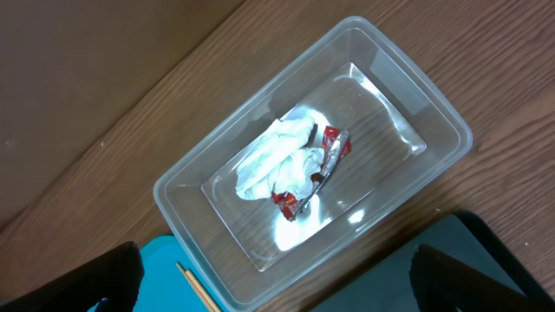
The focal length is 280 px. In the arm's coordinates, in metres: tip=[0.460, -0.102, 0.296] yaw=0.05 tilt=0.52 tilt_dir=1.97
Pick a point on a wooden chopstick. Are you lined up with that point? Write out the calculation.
Wooden chopstick: at (197, 287)
Spot straight below the gripper: (318, 192)
Error right in the picture ≈ -0.178 m
Error up in the picture ≈ -0.144 m
Picture right, in the arm's axes = (cos(yaw), sin(yaw)) = (cos(0.05), sin(0.05)) = (0.999, 0.050)
Picture up, in the arm's axes = (-sin(yaw), cos(yaw)) = (-0.050, 0.999)
Move = error right × picture right + error up × picture up = -0.178 × (0.999, 0.050) + (-0.144) × (-0.050, 0.999) = (-0.171, -0.153) m
Goal = tip + move = (0.460, -0.102) + (-0.171, -0.153) = (0.289, -0.255) m
Distance to move = √((-0.171)² + (-0.153)²) = 0.229 m
Lined up (within 0.02 m)? 0.229 ≥ 0.02, so no
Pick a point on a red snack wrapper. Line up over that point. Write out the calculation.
Red snack wrapper: at (284, 199)
Spot straight below the gripper: (318, 192)
Error right in the picture ≈ -0.043 m
Error up in the picture ≈ -0.008 m
Picture right, in the arm's axes = (cos(yaw), sin(yaw)) = (cos(0.05), sin(0.05)) = (0.999, 0.050)
Picture up, in the arm's axes = (-sin(yaw), cos(yaw)) = (-0.050, 0.999)
Move = error right × picture right + error up × picture up = -0.043 × (0.999, 0.050) + (-0.008) × (-0.050, 0.999) = (-0.043, -0.010) m
Goal = tip + move = (0.460, -0.102) + (-0.043, -0.010) = (0.417, -0.112) m
Distance to move = √((-0.043)² + (-0.010)²) = 0.044 m
Already lined up (within 0.02 m)? 0.044 ≥ 0.02, so no
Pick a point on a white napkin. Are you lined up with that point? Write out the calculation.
White napkin: at (276, 168)
Spot straight below the gripper: (318, 192)
Error right in the picture ≈ -0.053 m
Error up in the picture ≈ 0.033 m
Picture right, in the arm's axes = (cos(yaw), sin(yaw)) = (cos(0.05), sin(0.05)) = (0.999, 0.050)
Picture up, in the arm's axes = (-sin(yaw), cos(yaw)) = (-0.050, 0.999)
Move = error right × picture right + error up × picture up = -0.053 × (0.999, 0.050) + 0.033 × (-0.050, 0.999) = (-0.055, 0.030) m
Goal = tip + move = (0.460, -0.102) + (-0.055, 0.030) = (0.405, -0.072) m
Distance to move = √((-0.055)² + 0.030²) = 0.063 m
Lined up (within 0.02 m)? 0.063 ≥ 0.02, so no
